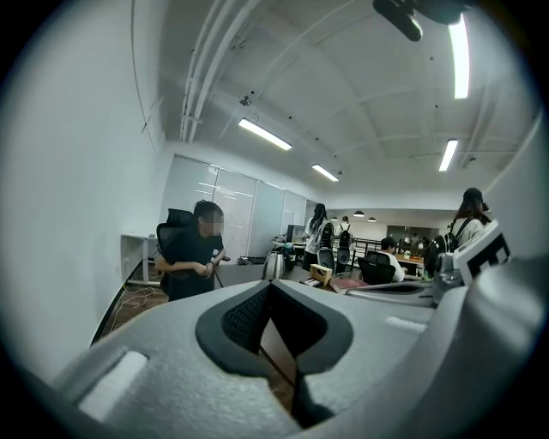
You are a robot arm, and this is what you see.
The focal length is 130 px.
deeper of the spot at x=345, y=283 and the spot at x=207, y=105:
spot at x=207, y=105
the small kettle at x=272, y=267 or the spot at x=278, y=239 farther away:
spot at x=278, y=239
dist the small kettle at x=272, y=267 to the spot at x=207, y=105 (m):
3.08
which farther the spot at x=322, y=162 vs the spot at x=210, y=187:
spot at x=322, y=162
